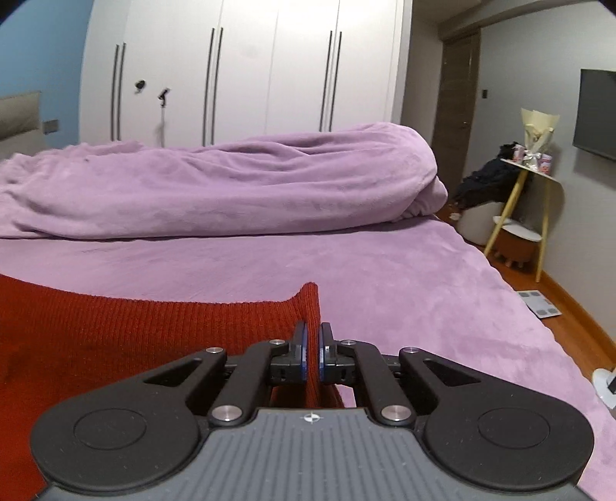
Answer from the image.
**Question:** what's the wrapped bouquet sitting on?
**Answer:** It's on the small table with the light wooden legs, over by the right-hand wall.

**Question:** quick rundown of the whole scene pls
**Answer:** It's a bedroom seen from just above a bed, with a black and grey two-finger gripper in the foreground next to some red ribbed fabric. Tall white wardrobes with dark handles line the back, and the wall at far left is blue. On the right there's a doorway area, a small table and a dark screen on the wall.

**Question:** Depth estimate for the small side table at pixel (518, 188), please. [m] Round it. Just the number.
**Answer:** 1.4

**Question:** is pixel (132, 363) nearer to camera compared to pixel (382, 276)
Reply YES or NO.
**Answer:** YES

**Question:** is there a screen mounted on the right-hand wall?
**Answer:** Yes, a dark screen is partly in view at the right edge.

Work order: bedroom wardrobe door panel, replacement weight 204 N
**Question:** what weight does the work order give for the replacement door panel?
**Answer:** The work order gives 204 N.

